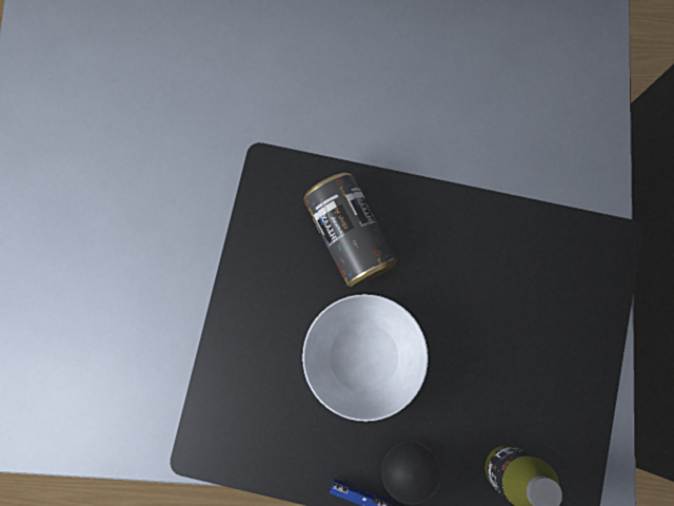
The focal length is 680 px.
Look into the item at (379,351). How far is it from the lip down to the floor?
6.5cm
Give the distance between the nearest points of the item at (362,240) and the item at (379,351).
1.6cm
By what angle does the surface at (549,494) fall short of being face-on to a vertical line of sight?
0°
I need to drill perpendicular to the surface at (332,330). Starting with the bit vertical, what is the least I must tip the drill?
48°
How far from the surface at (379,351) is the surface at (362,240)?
14.0cm
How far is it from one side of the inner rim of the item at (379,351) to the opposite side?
13.4cm
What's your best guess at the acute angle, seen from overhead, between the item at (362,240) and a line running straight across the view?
63°
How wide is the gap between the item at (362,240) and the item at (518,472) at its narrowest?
24.2cm
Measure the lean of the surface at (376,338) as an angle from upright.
90°
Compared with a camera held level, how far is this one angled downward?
81°
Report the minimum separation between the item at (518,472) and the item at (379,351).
11.5cm
